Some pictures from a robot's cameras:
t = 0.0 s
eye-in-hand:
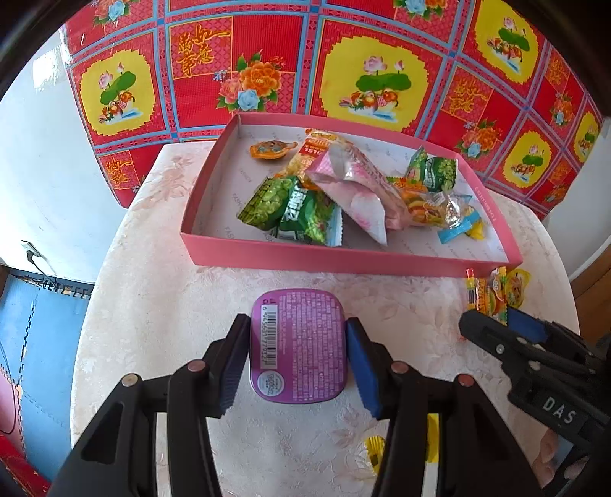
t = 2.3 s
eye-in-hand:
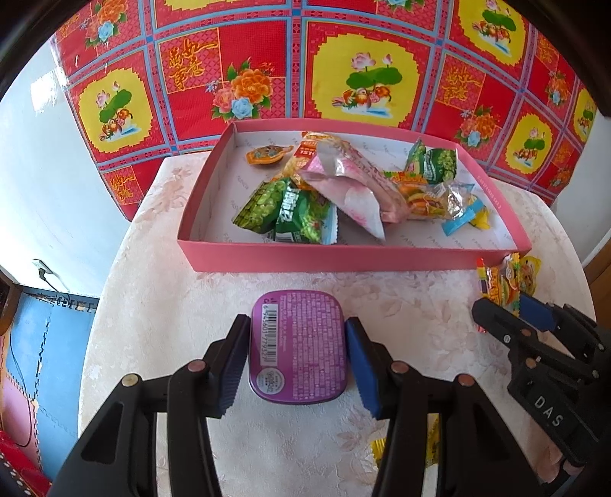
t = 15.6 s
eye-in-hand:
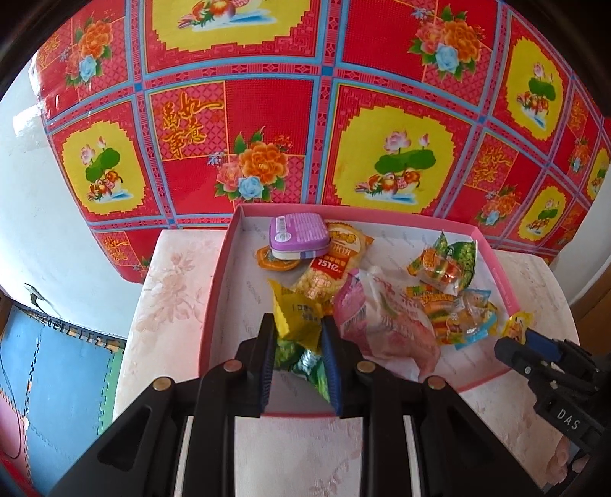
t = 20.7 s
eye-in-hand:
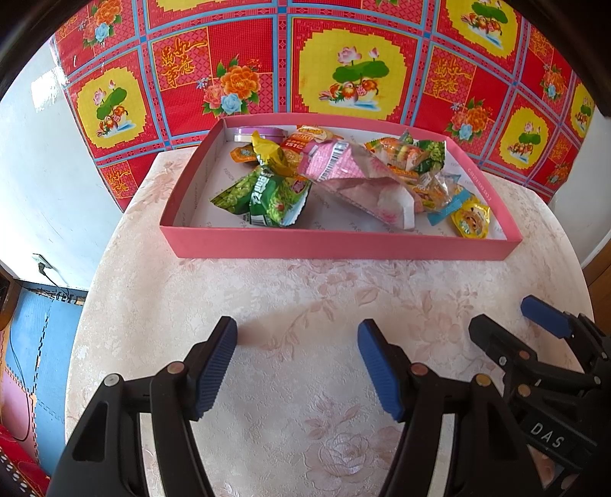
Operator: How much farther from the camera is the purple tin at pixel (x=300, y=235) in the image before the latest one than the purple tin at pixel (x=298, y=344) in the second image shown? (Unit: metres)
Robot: 0.073
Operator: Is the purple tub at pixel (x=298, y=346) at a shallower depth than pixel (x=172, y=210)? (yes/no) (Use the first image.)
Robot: Yes.
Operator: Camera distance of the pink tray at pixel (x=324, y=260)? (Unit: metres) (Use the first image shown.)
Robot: 0.135
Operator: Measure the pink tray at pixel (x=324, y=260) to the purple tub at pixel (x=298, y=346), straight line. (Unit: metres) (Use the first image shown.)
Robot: 0.053
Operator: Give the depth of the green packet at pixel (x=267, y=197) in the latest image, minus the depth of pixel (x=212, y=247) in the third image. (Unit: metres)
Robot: -0.079
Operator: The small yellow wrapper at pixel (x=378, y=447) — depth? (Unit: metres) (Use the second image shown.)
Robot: 0.082
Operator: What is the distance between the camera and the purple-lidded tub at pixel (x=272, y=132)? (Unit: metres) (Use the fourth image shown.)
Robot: 0.185
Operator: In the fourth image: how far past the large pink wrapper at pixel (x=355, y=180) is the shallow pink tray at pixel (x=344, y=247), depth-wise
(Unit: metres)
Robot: 0.028
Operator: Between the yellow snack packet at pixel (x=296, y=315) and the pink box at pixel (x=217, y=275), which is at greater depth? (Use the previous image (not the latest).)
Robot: pink box
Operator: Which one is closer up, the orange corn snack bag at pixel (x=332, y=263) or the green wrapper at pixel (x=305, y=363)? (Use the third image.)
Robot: green wrapper
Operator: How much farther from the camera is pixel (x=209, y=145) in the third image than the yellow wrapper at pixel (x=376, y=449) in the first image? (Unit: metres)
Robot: 0.082
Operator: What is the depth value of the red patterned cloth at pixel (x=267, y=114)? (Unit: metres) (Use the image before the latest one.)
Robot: 0.152
